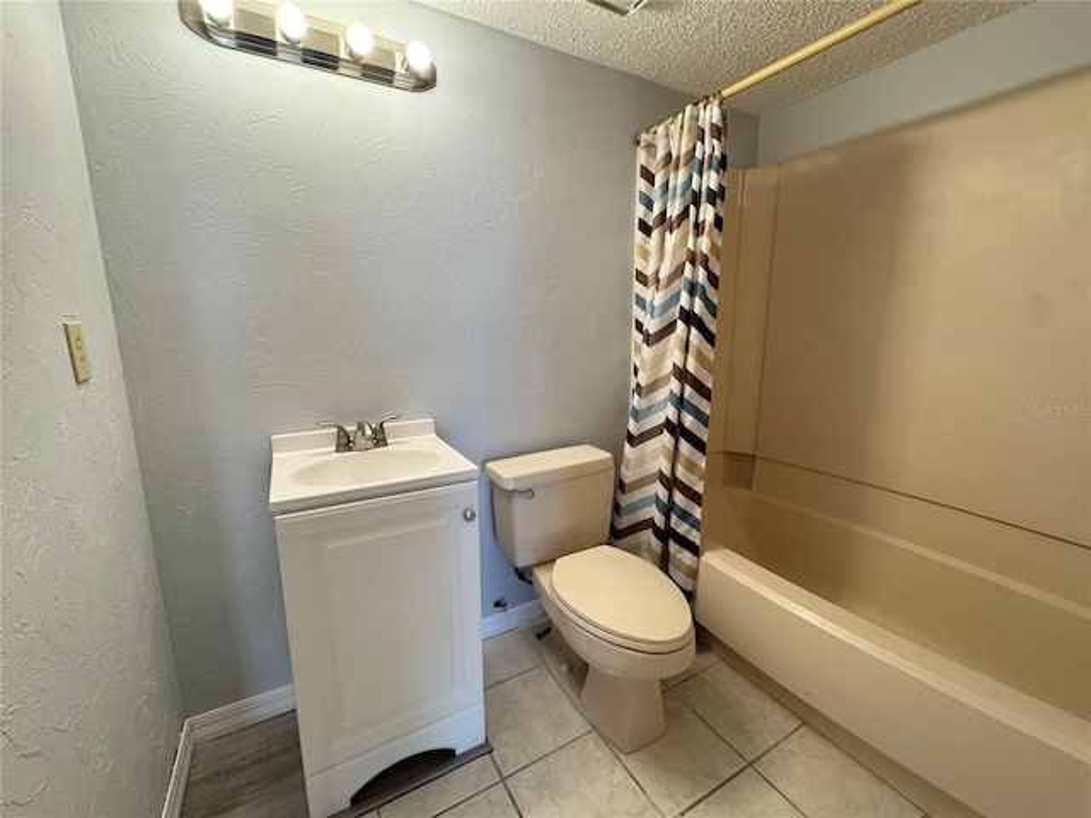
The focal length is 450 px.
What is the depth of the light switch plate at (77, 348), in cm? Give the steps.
Opposite edges: (70, 319), (85, 383)
Real size ~ 12.5 cm
Size in the image = sqrt((85 - 70)**2 + (383 - 319)**2) = 66 px
Depth = focal length * real size / size in the image = 450 * 12.5 / 66 = 85.2 cm
